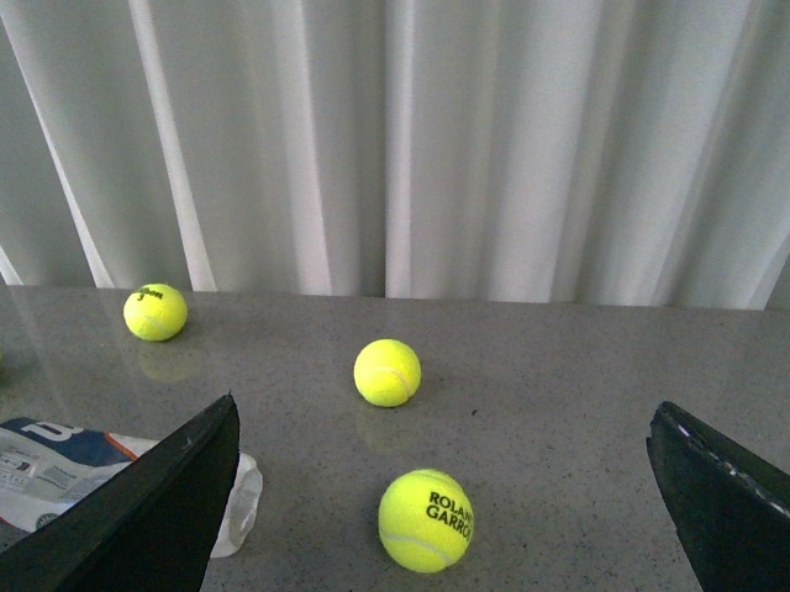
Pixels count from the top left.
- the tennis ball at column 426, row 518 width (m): 0.066
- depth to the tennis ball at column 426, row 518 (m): 0.331
